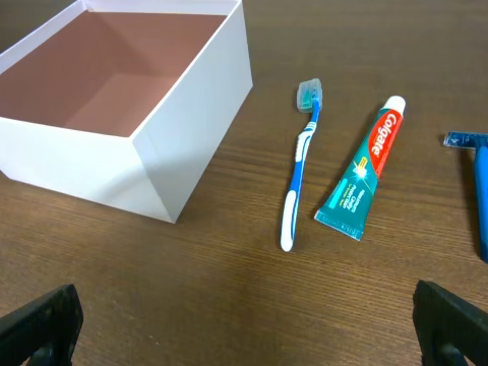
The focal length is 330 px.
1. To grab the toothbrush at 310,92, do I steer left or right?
Right.
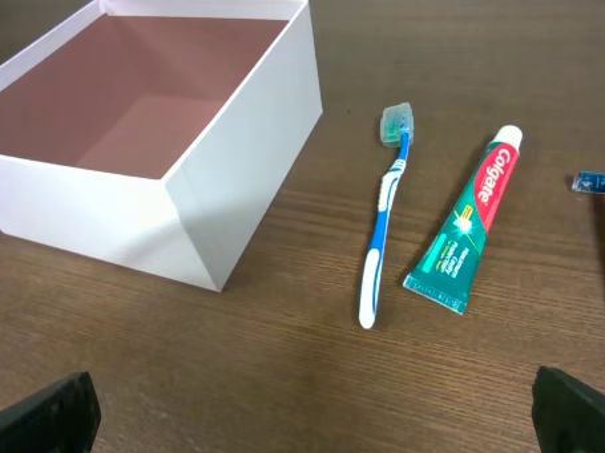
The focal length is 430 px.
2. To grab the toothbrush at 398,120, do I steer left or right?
Right.
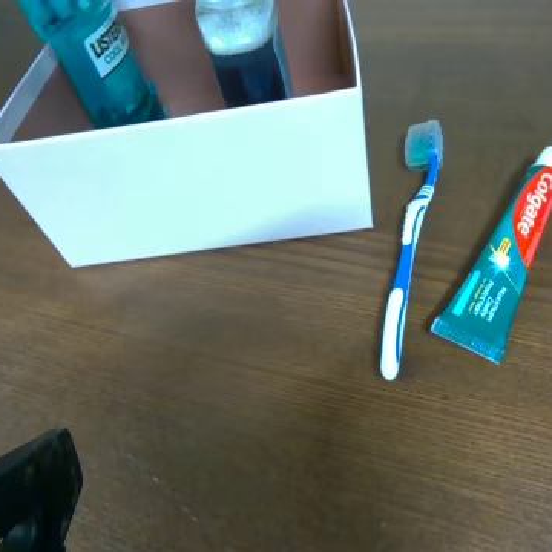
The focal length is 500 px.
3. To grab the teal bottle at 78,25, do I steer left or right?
Left.
